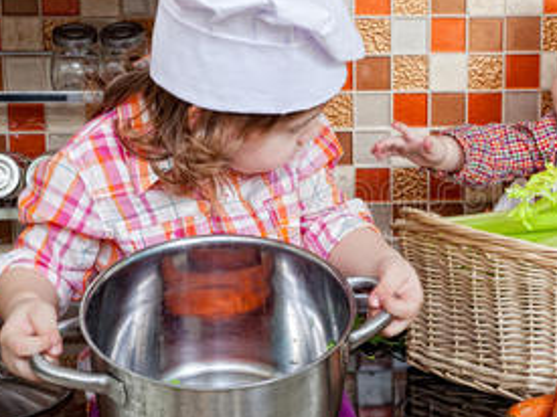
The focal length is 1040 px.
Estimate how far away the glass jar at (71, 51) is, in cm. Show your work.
Endpoints: (74, 21), (74, 90)
Actual size ≈ 9.5 cm
Size in pixels = 90 - 21 = 69 px
Depth = focal length × actual size / size in pixels = 1040 × 9.5 / 69 = 143.2 cm
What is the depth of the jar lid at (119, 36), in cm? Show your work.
Endpoints: (98, 34), (145, 33)
Actual size ≈ 6.5 cm
Size in pixels = √((145 - 98)² + (34 - 33)²) = 47 px
Depth = focal length × actual size / size in pixels = 1040 × 6.5 / 47 = 143.8 cm
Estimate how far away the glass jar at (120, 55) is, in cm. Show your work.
Endpoints: (107, 24), (107, 83)
Actual size ≈ 8.2 cm
Size in pixels = 83 - 24 = 59 px
Depth = focal length × actual size / size in pixels = 1040 × 8.2 / 59 = 144.5 cm
